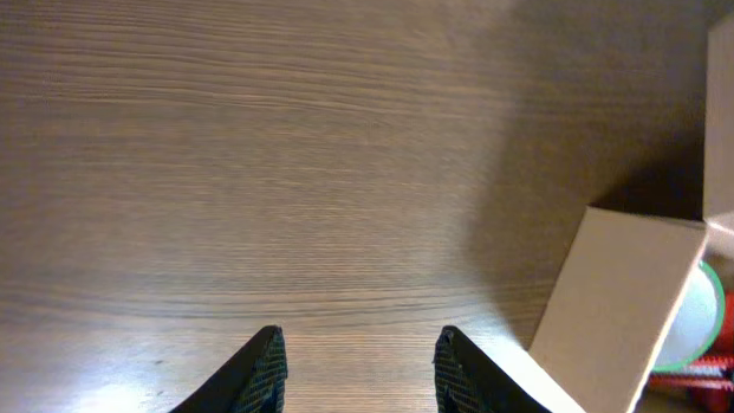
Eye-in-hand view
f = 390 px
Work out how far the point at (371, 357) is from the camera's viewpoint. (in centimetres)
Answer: 31.7 centimetres
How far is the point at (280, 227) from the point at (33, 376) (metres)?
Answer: 0.227 metres
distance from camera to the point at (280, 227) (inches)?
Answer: 11.7 inches
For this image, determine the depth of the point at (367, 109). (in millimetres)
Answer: 292 millimetres
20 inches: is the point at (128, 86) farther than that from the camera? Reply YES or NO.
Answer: NO
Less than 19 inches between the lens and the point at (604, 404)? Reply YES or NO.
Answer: YES
